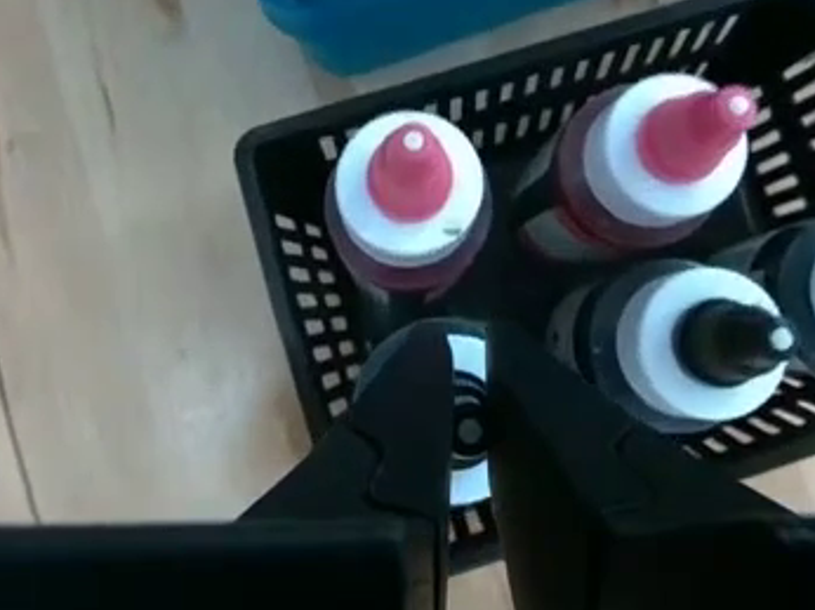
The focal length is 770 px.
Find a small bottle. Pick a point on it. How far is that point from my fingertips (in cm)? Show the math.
Where the fingertips would meet: pixel (483, 368), depth ~ 10.9 cm
Small bottle: pixel (634, 173), depth ~ 13.8 cm
Ahead = object depth - fingertip depth = 13.8 - 10.9 = 2.9 cm
Right of the fingertips ~ 3.0 cm
Down from the fingertips ~ -3.0 cm
Distance = sqrt(ahead**2 + right**2 + down**2) = sqrt(2.9**2 + 3.0**2 + (-3.0)**2) = 5.1 cm
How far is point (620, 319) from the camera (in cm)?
14.8
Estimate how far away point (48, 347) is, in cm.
23.1
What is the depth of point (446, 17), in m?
0.215
